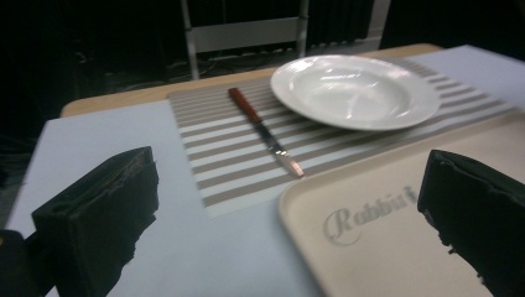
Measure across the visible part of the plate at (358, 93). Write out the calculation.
Physical size ≈ 20.5 cm
Edge pixels: (274, 92), (435, 92)
Size in the image = 435 − 274 = 161 px
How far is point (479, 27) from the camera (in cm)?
96.8
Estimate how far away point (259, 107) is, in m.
0.38
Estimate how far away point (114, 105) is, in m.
0.41
